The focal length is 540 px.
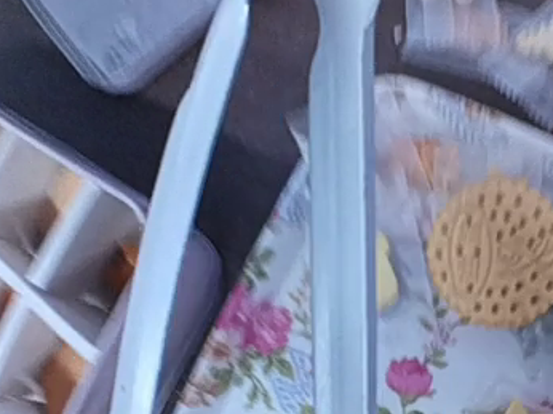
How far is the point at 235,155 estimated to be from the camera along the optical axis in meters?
0.22

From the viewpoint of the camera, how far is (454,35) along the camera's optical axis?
20.3 centimetres

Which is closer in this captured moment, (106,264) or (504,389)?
(504,389)

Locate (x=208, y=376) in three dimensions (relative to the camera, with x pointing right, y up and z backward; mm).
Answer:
(-25, -58, -181)

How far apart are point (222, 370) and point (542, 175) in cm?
12.9

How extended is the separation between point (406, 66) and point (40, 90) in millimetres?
179

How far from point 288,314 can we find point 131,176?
0.301ft

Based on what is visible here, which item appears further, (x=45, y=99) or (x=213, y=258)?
(x=45, y=99)

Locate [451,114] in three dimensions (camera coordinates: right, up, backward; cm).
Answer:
(6.0, 3.3, -18.0)

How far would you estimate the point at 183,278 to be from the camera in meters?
0.17

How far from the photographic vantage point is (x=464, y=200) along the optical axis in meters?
0.17

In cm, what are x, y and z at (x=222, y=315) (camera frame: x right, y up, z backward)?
(-1.9, -3.7, -18.3)

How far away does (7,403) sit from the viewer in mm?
172

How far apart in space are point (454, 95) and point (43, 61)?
0.20m

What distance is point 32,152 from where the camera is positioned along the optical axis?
200 mm

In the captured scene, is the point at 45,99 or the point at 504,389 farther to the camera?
the point at 45,99

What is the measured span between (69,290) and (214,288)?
0.05 metres

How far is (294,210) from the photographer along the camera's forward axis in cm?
18.8

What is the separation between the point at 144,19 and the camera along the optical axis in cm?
24.8

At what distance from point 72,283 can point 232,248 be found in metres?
0.06

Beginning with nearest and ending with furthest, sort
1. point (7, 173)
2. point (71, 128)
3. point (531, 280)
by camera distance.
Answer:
point (531, 280)
point (7, 173)
point (71, 128)

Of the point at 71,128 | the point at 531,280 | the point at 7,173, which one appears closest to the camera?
the point at 531,280

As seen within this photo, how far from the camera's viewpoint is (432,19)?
0.21 m
